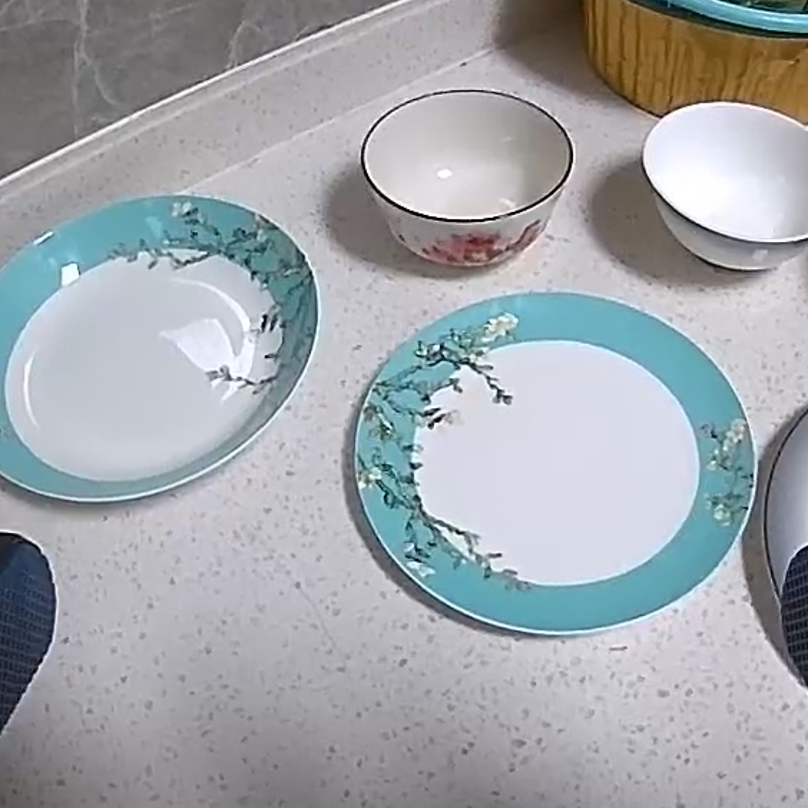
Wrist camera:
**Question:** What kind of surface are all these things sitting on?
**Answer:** They are sitting on a pale, speckled countertop.

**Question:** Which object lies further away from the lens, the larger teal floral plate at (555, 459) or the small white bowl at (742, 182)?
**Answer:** The small white bowl.

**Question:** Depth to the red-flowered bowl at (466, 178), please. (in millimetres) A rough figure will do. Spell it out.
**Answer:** Five hundred eighty-two millimetres.

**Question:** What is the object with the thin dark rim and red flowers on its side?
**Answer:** A bowl

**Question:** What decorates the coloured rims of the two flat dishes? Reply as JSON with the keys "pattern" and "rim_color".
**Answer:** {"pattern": "flowering branches", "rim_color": "teal"}

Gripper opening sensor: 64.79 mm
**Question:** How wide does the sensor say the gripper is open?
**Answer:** The sensor says the gripper is open 64.79 mm.

